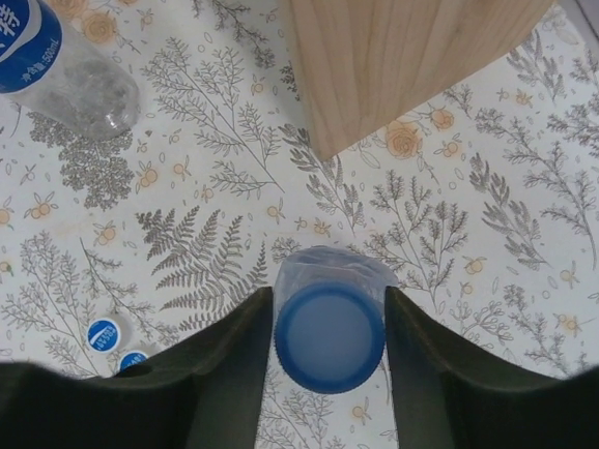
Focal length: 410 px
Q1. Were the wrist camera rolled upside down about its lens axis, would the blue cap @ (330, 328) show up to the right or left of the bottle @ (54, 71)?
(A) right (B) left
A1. (B) left

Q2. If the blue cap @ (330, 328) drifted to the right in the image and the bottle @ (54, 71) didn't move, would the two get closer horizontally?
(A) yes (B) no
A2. (B) no

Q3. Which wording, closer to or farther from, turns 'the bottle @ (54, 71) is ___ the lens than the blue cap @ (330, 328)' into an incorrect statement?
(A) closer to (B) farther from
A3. (A) closer to

